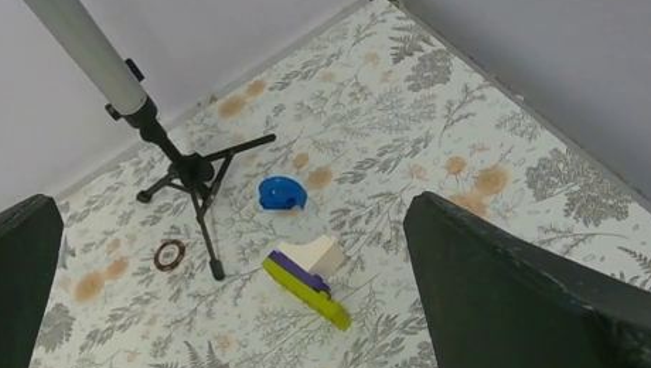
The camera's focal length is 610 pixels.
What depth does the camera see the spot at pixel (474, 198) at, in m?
0.588 meters

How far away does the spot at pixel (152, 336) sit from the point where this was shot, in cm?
62.3 centimeters

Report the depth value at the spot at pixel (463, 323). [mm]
120 millimeters

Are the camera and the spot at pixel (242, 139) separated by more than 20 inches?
yes

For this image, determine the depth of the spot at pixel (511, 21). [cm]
59.5 centimeters

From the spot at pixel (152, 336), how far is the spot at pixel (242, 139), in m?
0.263 meters

